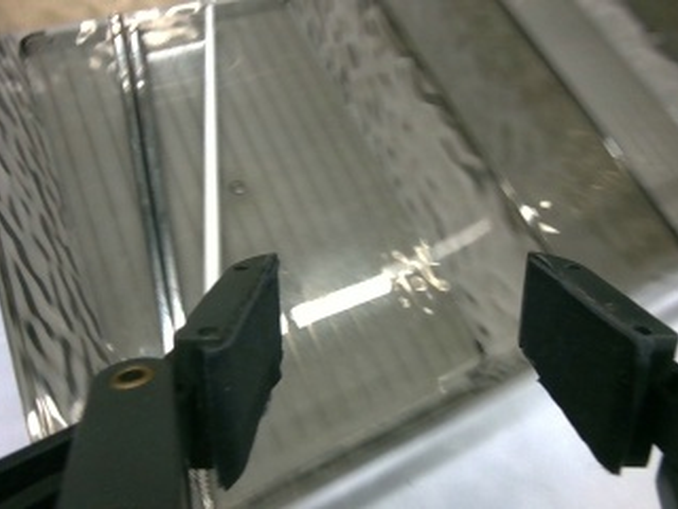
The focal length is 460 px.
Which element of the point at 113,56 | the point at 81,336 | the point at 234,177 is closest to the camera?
the point at 81,336

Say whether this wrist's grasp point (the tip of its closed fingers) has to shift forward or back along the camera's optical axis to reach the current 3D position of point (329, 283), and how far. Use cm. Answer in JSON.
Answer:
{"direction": "forward", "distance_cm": 10.0}

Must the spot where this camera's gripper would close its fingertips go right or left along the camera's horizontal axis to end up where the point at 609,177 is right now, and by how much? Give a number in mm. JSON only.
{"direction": "right", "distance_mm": 89}

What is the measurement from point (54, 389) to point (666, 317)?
0.875ft

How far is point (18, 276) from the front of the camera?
135 millimetres

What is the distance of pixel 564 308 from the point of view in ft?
0.27

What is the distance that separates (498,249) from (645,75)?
182 millimetres

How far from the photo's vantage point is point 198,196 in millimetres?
223

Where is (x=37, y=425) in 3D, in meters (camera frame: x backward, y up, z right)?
(-0.113, -0.041, -0.071)

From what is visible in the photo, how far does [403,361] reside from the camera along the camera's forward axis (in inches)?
7.97

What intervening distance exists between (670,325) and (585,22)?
0.22 m

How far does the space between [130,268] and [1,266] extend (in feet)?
0.26

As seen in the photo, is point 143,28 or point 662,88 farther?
point 662,88

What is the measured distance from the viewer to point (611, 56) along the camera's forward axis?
303 millimetres

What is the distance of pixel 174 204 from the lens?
220mm

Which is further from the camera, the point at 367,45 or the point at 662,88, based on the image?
the point at 662,88

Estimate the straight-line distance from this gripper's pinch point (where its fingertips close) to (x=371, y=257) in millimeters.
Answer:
108

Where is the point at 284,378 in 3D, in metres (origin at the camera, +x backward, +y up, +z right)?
(-0.193, -0.052, -0.022)

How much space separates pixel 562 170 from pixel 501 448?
12.3 centimetres

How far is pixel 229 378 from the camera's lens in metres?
0.07

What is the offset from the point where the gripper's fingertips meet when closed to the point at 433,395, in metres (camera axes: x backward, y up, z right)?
(-0.086, -0.054, 0.025)

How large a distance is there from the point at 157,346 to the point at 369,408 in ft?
0.30

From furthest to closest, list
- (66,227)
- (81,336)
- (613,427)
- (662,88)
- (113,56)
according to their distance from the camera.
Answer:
(662,88)
(113,56)
(66,227)
(81,336)
(613,427)

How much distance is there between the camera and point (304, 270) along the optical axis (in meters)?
0.21

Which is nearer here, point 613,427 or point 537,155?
point 613,427

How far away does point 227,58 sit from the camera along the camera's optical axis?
26.0 cm

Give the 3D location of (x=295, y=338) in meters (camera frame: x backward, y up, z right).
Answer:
(-0.201, -0.036, -0.018)
